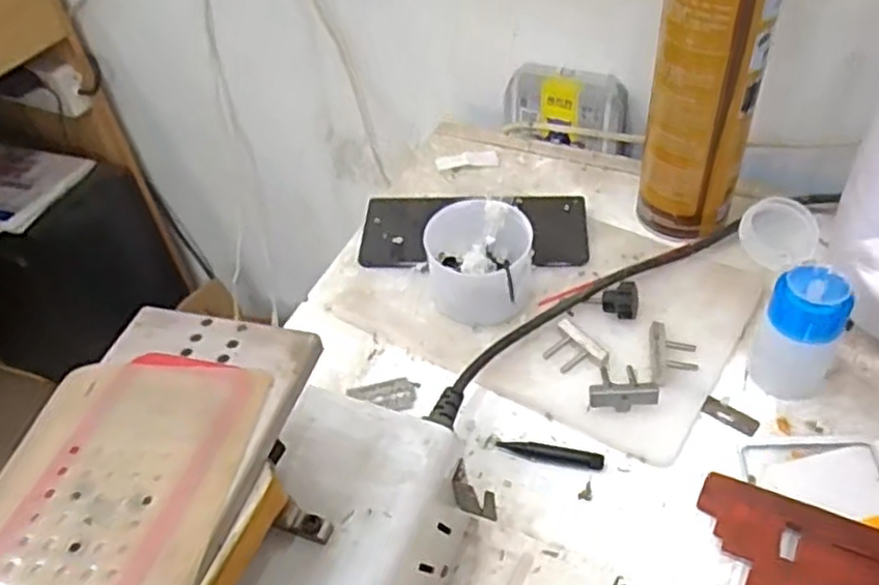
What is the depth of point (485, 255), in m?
0.438
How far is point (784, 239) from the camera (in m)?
0.421
